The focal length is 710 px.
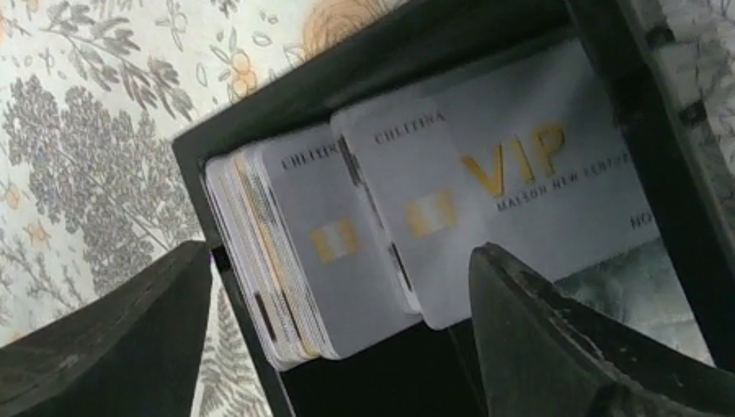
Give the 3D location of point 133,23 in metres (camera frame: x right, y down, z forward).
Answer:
(-0.102, -0.081, 0.301)

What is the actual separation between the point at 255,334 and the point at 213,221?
3.1 centimetres

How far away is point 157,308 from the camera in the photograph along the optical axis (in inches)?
4.21

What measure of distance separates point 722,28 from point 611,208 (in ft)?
0.190

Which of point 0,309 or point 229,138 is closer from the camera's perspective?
point 229,138

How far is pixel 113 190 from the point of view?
33.4 cm

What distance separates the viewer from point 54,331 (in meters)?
0.093

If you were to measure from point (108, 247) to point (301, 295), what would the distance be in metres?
0.212

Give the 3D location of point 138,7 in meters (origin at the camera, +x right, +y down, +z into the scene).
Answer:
(-0.099, -0.087, 0.297)

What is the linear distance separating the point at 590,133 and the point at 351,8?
0.108m

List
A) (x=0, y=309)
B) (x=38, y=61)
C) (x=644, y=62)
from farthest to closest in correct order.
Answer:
(x=0, y=309), (x=38, y=61), (x=644, y=62)

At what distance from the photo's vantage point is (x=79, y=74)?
0.329 metres

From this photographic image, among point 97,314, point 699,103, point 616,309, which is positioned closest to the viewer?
point 97,314

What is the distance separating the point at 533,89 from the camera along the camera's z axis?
15.8 cm

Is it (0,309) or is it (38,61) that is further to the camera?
(0,309)

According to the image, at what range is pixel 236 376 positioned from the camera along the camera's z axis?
1.029ft

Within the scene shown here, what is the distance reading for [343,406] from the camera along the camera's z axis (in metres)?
0.194

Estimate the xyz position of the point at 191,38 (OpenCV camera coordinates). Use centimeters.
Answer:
(-7.2, -6.9, 28.2)

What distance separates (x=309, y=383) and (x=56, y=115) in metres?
0.232

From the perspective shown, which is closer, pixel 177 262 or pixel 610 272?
pixel 177 262

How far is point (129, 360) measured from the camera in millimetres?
95

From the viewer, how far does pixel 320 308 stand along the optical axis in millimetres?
165
